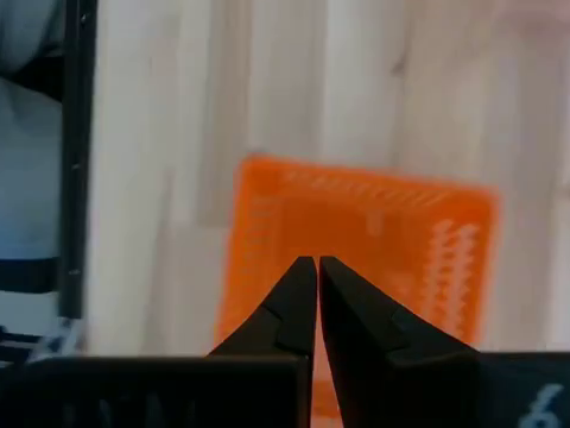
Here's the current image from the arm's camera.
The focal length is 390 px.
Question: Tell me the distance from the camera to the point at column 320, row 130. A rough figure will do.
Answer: The picture puts the point at column 320, row 130 at a depth of 229 mm.

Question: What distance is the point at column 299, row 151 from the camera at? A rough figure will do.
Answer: The camera depth at the point at column 299, row 151 is 231 mm.

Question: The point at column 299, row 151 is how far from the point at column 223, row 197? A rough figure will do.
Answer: The distance separating the point at column 223, row 197 and the point at column 299, row 151 is roughly 55 mm.

